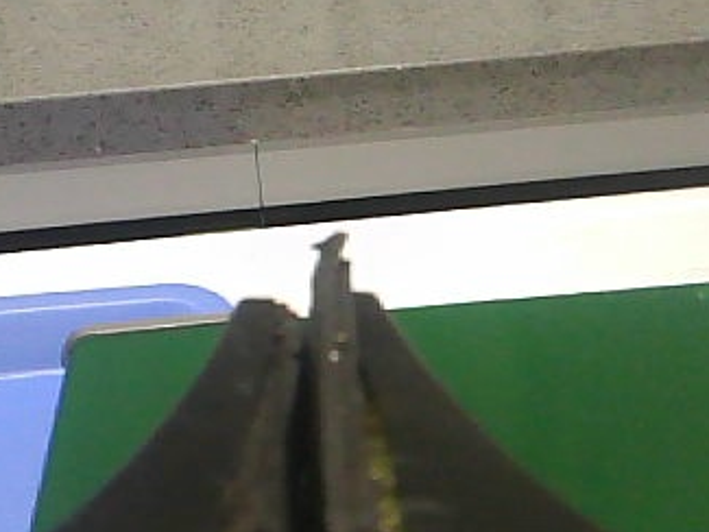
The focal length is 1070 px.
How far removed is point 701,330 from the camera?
16.37 inches

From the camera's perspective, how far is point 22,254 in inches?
23.23

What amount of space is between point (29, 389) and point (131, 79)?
0.171 meters

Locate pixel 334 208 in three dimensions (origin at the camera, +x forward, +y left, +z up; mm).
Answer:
(609, 11, 33)

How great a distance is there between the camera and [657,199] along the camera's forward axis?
61.3 centimetres

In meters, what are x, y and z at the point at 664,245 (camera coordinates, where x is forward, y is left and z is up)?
(0.577, -0.163, 0.012)

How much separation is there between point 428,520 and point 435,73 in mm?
506

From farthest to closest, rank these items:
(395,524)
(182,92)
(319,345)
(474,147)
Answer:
(474,147) → (182,92) → (319,345) → (395,524)

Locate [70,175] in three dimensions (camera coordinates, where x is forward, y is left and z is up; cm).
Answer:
(57.3, 15.4, 4.8)

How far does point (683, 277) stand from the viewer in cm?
55.5

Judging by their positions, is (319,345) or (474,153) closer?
(319,345)

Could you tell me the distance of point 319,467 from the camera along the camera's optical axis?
97 mm

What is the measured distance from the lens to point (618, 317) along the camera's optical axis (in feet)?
1.391

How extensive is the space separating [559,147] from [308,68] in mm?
150

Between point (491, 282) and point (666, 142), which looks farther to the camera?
point (666, 142)

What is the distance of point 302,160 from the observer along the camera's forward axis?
587mm

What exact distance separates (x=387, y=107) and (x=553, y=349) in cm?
20.7

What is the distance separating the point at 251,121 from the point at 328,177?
57 millimetres

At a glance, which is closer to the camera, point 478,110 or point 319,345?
point 319,345

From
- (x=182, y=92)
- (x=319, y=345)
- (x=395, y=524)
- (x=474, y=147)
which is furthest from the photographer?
(x=474, y=147)

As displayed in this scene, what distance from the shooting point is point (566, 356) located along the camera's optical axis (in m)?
0.407

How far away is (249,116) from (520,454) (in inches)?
10.45

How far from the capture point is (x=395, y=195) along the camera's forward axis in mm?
609
